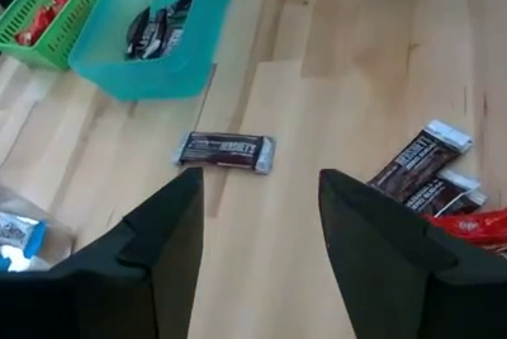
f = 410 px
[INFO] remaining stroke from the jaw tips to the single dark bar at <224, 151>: 21.1 centimetres
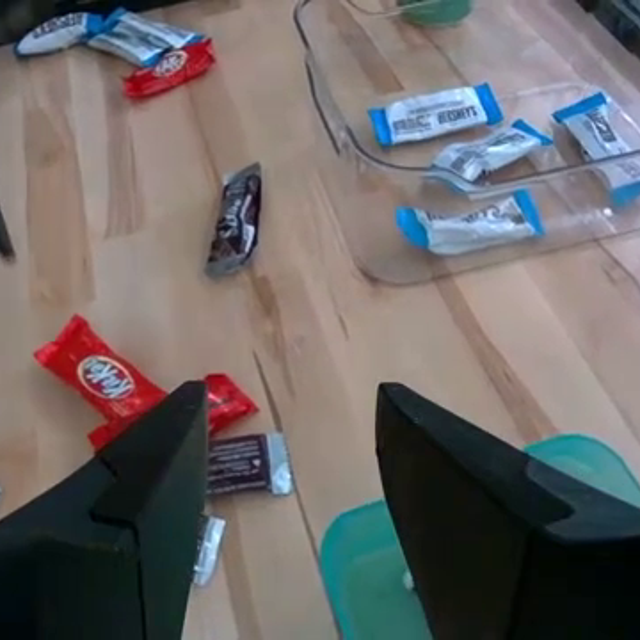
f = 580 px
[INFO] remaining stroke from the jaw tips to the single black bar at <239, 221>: 27.9 centimetres
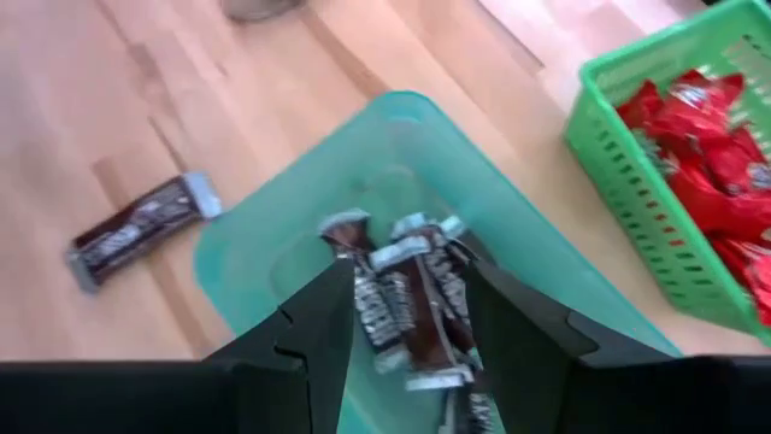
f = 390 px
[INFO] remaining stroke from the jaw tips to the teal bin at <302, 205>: 10.8 centimetres
